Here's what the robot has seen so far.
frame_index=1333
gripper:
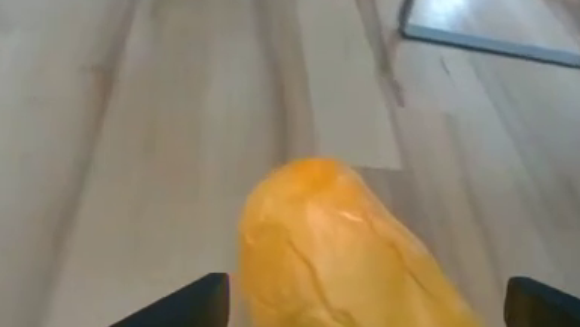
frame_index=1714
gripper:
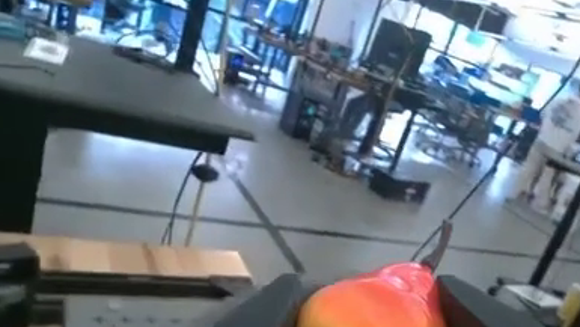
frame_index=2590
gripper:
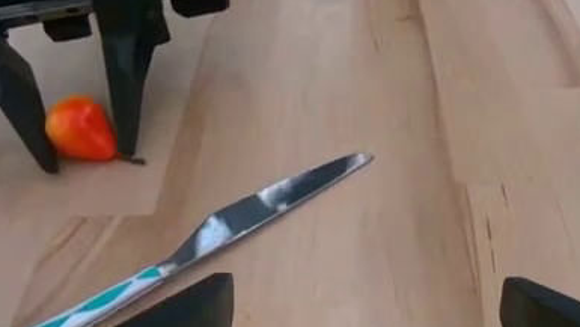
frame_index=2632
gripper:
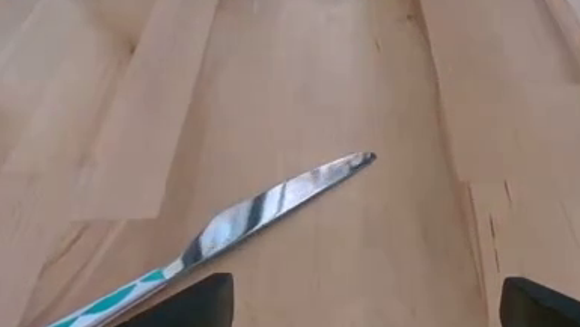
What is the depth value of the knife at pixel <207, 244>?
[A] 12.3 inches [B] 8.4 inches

B

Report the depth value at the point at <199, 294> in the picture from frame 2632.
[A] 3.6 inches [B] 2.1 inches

A

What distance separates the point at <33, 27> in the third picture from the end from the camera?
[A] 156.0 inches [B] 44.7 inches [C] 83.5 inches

B

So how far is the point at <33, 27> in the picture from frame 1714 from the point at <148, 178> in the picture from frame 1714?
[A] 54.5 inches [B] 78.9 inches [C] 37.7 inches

B

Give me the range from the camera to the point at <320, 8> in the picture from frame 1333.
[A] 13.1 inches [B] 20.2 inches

A

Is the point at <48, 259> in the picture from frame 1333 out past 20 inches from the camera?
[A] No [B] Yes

A

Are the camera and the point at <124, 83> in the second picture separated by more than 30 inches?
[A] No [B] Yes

B

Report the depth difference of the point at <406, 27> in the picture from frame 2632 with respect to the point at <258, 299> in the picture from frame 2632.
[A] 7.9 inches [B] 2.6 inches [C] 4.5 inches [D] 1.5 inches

C

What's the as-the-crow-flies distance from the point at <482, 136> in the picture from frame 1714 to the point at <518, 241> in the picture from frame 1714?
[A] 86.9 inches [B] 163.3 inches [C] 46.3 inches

C

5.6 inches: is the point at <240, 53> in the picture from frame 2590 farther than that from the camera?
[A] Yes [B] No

A

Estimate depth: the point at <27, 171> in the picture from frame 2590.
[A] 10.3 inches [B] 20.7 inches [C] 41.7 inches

A

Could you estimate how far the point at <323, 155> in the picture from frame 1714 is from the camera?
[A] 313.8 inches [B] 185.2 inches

B

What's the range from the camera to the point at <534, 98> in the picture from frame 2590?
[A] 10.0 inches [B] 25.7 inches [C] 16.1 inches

A

